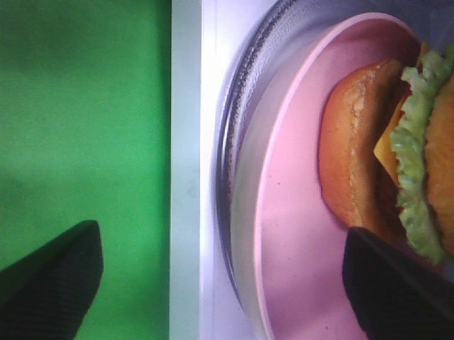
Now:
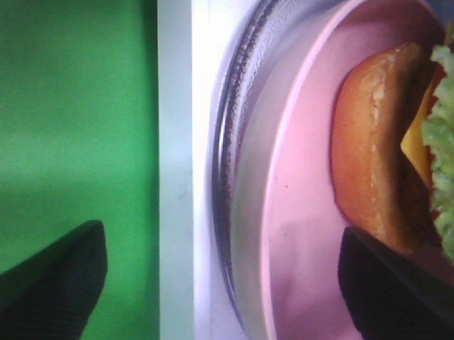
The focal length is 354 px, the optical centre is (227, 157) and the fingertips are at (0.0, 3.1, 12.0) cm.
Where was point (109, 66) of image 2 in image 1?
[129, 76]
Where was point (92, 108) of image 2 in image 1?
[113, 113]
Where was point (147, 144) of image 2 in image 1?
[160, 145]
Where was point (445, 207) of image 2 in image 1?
[409, 204]
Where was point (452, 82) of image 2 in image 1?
[417, 99]
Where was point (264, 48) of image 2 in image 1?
[262, 64]
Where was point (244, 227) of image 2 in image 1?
[240, 217]
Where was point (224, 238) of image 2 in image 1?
[225, 225]
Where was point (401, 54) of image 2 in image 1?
[381, 70]
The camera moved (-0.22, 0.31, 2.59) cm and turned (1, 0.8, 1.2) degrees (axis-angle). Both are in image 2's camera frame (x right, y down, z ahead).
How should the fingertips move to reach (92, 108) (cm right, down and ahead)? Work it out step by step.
In image 1: (113, 113)
Lens distortion: small
Without the rotation = (113, 113) rotated by (-1, -0.8, -1.2) degrees = (107, 122)
Disparity in x = 107 − 92 = 15 px
Pixels from centre = 107 − 227 = -120 px
Depth = (focal length × move right − pixels from centre × move ahead) / disparity = (354 × (-0.22) − (-120) × 2.59) / 15 = (-77.88 − (-310.8)) / 15 = 232.92 / 15 = 15.5 cm
Right of the camera = (x − centre x) × depth / focal length = (92 − 227) × 15.5 / 354 = -5.9 cm
Down from the camera = (y − centre y) × depth / focal length = (108 − 157) × 15.5 / 354 = -2.1 cm
From the fingertips = (right, down, depth) − fingertips = (-5.9, -2.1, 15.5) − (0.0, 3.1, 12.0) = (-5.9, -5.2, 3.5) cm
Between the fingers? no
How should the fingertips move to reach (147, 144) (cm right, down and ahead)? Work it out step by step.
In image 1: (160, 145)
Lens distortion: small
Without the rotation = (160, 145) rotated by (-1, -0.8, -1.2) degrees = (155, 153)
Disparity in y = 153 − 144 = 9 px, too small to triangulate
Depth by eye ≈ 16.5 cm
Right of the camera = (x − centre x) × depth / focal length = (147 − 227) × 16.5 / 354 = -3.7 cm
Down from the camera = (y − centre y) × depth / focal length = (144 − 157) × 16.5 / 354 = -0.6 cm
From the fingertips = (right, down, depth) − fingertips = (-3.7, -0.6, 16.5) − (0.0, 3.1, 12.0) = (-3.7, -3.7, 4.5) cm
Between the fingers? no
